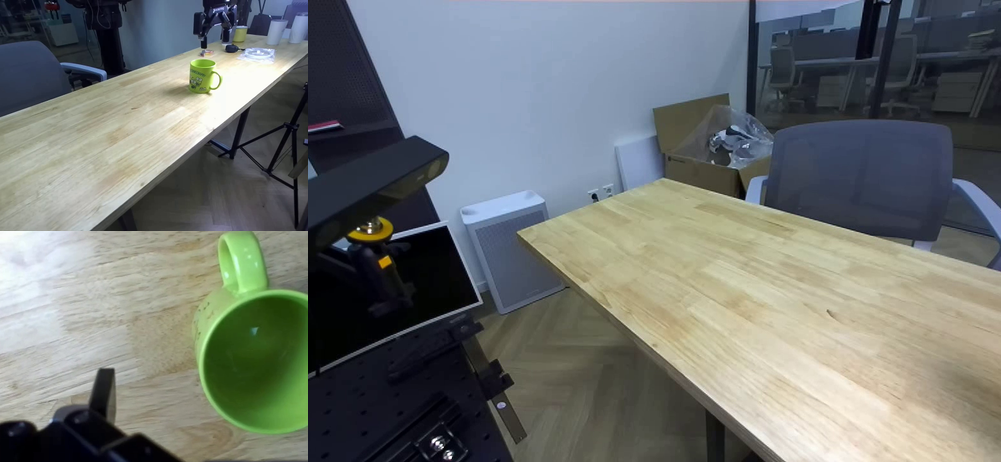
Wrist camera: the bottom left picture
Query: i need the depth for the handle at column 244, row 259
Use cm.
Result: 21.2
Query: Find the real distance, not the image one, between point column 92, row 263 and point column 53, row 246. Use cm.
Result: 3.4
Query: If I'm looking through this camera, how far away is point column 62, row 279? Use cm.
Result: 29.8
